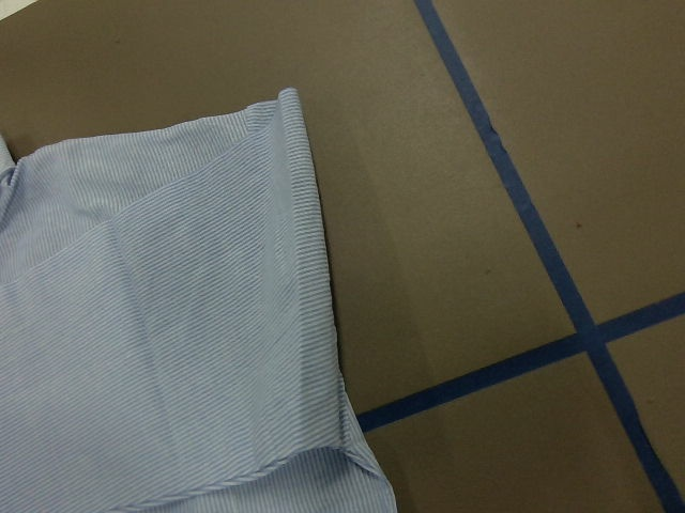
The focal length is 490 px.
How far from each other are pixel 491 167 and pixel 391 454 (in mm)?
171

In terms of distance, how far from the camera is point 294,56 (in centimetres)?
34.0

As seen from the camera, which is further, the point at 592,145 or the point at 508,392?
the point at 592,145

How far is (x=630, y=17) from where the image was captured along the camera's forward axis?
295 mm

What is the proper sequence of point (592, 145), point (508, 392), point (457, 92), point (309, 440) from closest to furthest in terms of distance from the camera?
point (309, 440) < point (508, 392) < point (592, 145) < point (457, 92)

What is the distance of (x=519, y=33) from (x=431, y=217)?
0.131 m

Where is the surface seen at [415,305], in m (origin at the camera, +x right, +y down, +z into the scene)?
(0.041, 0.028, 0.279)

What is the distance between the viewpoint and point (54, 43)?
393 millimetres

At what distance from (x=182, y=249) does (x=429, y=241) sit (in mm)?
155

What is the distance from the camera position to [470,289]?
0.903 feet

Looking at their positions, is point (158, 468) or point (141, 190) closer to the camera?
point (158, 468)

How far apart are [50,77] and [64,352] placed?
0.218m

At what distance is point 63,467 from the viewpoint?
29.5 centimetres

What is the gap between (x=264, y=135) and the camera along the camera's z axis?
322mm

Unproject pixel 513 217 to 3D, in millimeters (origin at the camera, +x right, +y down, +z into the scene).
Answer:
(96, -21, 280)

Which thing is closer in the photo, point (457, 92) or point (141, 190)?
point (457, 92)

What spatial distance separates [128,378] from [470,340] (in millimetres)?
203

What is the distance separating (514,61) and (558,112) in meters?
0.044

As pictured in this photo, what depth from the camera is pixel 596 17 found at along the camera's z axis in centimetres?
30.0

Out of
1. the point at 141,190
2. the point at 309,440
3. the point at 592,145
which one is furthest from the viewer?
the point at 141,190

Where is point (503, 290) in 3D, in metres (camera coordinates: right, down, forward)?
(0.088, 0.019, 0.271)

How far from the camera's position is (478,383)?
26.2 cm

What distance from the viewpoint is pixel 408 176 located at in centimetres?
30.0
